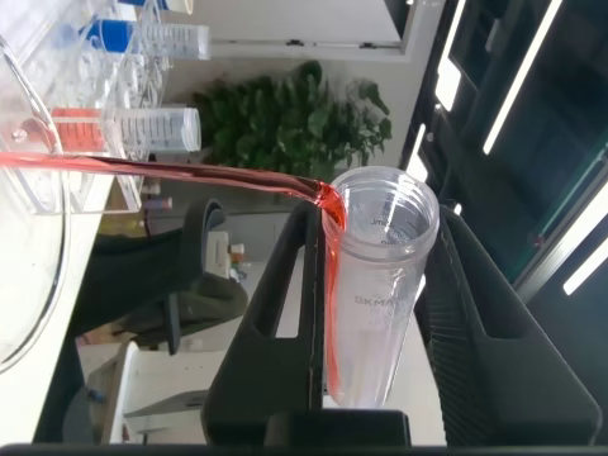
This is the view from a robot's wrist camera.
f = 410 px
depth to the spot at (196, 241) = 0.6m.
the spot at (241, 105) camera distance = 2.8m.
the spot at (120, 46) observed depth = 0.4m.
the spot at (196, 241) to the spot at (4, 224) straight line = 0.3m.
sensor-to-spot at (271, 136) distance = 2.8m.
the spot at (283, 27) vs the spot at (4, 224) depth delta = 2.5m.
the spot at (502, 218) camera range = 3.9m.
